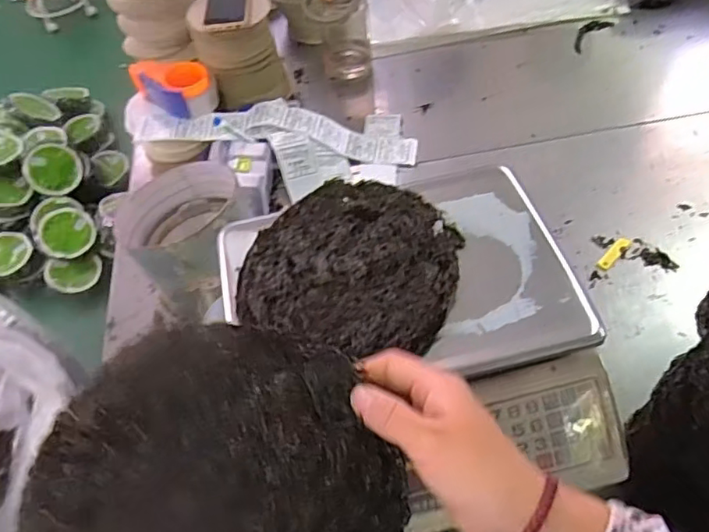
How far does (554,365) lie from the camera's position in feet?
1.710

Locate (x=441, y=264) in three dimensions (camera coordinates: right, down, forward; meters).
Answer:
(0.082, -0.002, 0.534)

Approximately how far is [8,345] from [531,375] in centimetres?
57.8

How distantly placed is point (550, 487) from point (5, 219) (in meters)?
2.009

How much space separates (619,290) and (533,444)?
463 millimetres

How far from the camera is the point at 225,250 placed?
596 millimetres

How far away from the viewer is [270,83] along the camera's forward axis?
1.163 meters

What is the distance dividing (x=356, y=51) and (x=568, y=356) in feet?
3.146

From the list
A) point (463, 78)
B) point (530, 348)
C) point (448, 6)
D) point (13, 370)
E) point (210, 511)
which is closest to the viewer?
point (210, 511)

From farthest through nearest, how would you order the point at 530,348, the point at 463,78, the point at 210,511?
1. the point at 463,78
2. the point at 530,348
3. the point at 210,511

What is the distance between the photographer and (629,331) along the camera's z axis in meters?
0.837

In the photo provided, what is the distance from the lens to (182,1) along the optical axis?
111.5 cm

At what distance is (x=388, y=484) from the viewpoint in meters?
0.337

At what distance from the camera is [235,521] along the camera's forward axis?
0.991 ft

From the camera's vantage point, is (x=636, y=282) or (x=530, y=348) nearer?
(x=530, y=348)

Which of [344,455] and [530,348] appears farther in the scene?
[530,348]

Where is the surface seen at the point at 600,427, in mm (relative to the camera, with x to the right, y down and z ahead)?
(224, 147, 518)

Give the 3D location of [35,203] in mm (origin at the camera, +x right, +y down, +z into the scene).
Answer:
(-1046, -206, 1870)

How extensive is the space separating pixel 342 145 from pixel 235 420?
849 millimetres

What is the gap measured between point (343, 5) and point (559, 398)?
911 millimetres

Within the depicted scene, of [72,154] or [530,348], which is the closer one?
[530,348]

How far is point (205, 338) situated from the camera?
0.318 meters

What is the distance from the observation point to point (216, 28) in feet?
3.397
